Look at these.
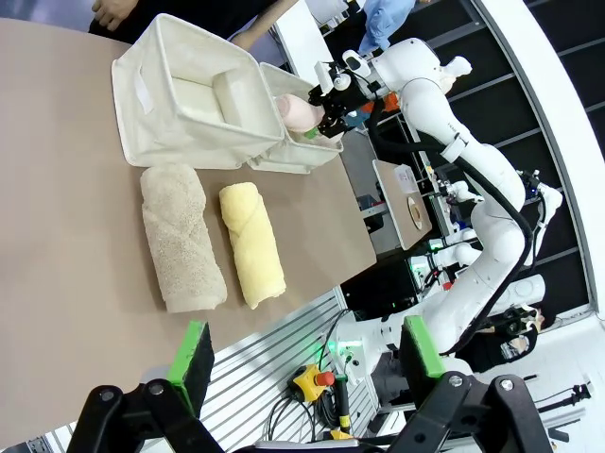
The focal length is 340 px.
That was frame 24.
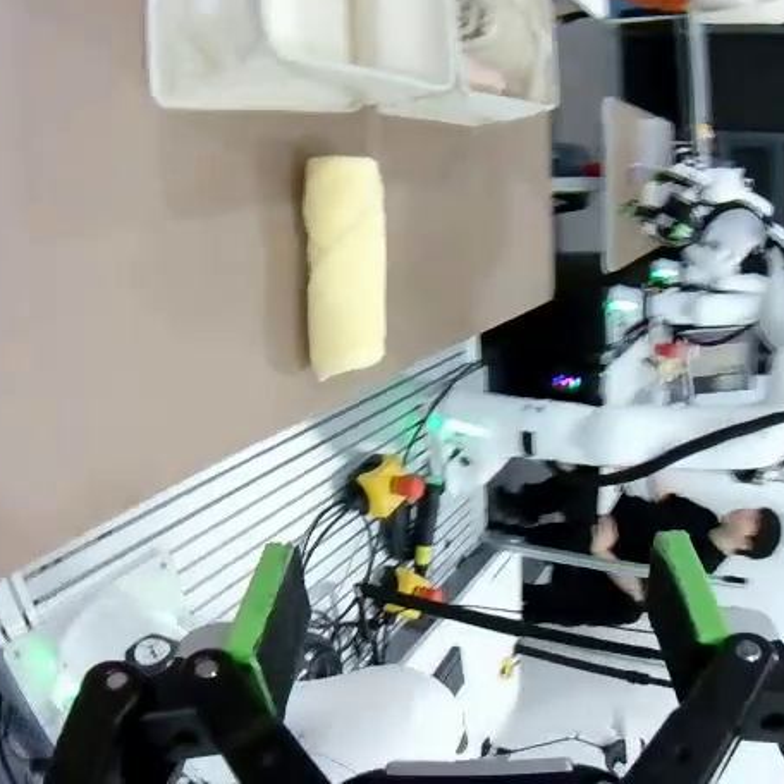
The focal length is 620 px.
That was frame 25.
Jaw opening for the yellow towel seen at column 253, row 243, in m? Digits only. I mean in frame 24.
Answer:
0.076
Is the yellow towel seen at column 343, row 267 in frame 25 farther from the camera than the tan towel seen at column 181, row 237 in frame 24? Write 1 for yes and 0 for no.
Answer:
1
